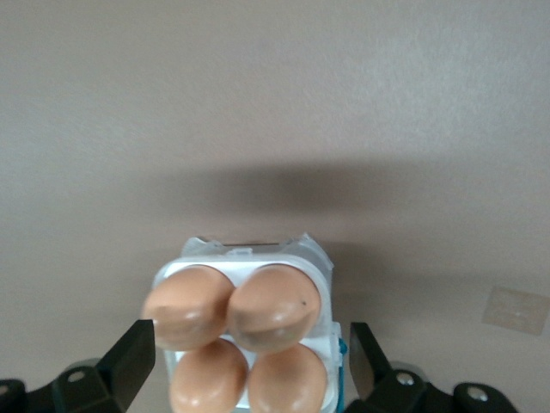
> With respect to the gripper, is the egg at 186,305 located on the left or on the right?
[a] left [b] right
[a]
